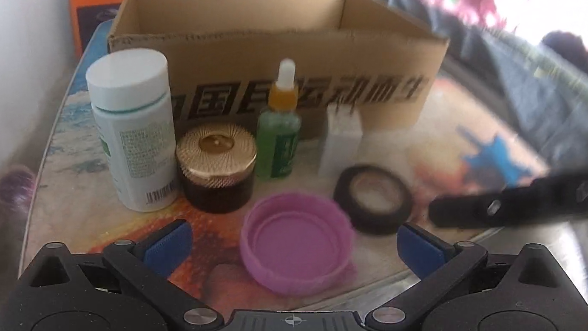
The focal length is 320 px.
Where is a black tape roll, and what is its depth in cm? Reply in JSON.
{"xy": [373, 201], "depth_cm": 23.7}
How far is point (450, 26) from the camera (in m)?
0.59
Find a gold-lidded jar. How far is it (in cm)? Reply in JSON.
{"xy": [217, 166], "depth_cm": 19.7}
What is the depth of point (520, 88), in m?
0.42
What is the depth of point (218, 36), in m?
0.20
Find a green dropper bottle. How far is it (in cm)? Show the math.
Position in the image: (279, 128)
Endpoints: (259, 116), (301, 123)
Size in pixels = √((301 − 259)² + (123 − 116)²) = 43 px
Physical size ≈ 3.0 cm
Distance = focal length × physical size ÷ size in pixels = 320 × 3.0 ÷ 43 = 22.3 cm
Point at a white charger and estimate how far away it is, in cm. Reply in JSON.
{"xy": [341, 141], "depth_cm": 24.0}
